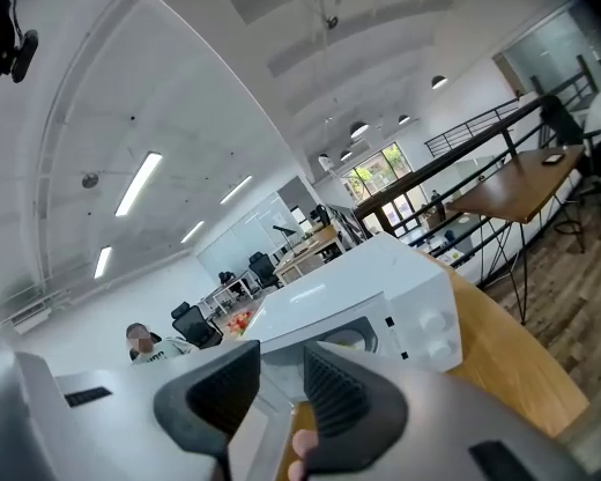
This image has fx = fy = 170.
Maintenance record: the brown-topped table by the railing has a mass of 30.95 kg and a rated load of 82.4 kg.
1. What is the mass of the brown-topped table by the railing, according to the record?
30.95 kg
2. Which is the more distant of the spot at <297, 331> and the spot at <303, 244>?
the spot at <303, 244>
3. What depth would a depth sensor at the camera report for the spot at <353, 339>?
17.9 inches
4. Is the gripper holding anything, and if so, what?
Nothing clearly visible between the jaws
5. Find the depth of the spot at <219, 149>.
131.6 inches
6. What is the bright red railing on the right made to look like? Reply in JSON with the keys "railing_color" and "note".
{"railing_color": "black", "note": "The railing on the right is not bright red; it is black or very dark, with horizontal bars."}
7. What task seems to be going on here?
Opening or closing a white microwave-like appliance
